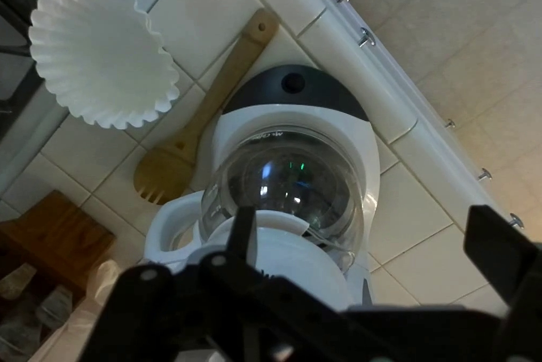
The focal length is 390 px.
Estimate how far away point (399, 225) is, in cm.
50.0
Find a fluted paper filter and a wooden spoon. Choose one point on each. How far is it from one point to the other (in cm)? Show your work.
Fluted paper filter: at (103, 56), depth ~ 38.4 cm
Wooden spoon: at (205, 110), depth ~ 44.6 cm
Difference in the image plane ~ 9.7 cm
Depth difference = 44.6 - 38.4 = 6.2 cm
Total distance = sqrt(difference in the image plane**2 + depth difference**2) = sqrt(9.7**2 + 6.2**2) = 11.5 cm
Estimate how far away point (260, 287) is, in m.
0.096
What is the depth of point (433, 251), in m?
0.513
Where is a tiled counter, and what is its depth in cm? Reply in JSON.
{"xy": [416, 212], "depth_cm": 48.7}
